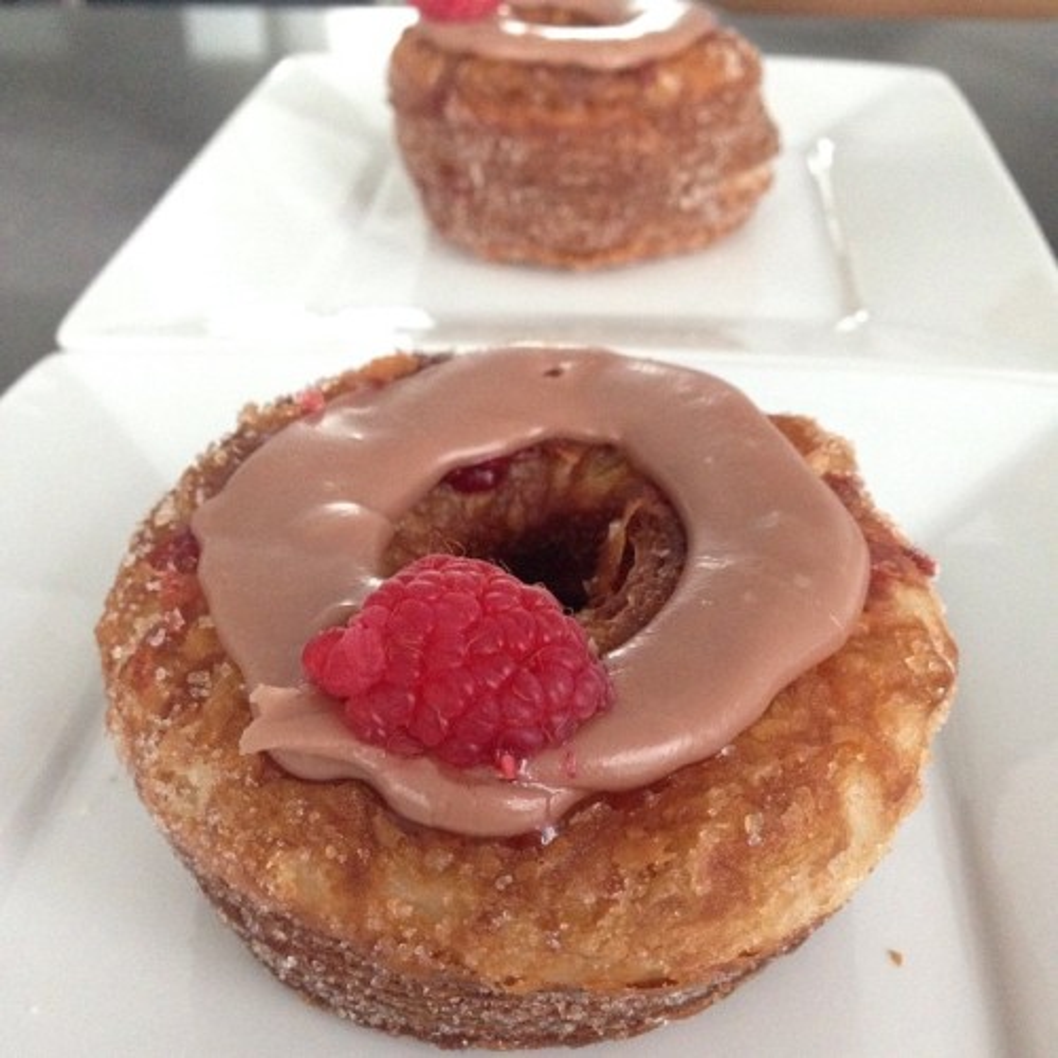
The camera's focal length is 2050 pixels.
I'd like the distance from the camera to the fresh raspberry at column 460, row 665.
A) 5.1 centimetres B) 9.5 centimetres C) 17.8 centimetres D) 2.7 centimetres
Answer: C
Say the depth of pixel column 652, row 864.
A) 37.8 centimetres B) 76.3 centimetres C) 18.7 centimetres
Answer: C
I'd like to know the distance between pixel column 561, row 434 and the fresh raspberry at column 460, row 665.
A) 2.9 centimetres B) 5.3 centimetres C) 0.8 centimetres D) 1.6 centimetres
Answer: B
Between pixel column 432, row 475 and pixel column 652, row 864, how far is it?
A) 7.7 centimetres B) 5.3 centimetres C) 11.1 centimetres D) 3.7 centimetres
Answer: B
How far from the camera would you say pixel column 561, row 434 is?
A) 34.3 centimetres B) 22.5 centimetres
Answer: B
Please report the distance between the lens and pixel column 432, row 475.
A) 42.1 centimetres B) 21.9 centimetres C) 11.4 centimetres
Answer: B
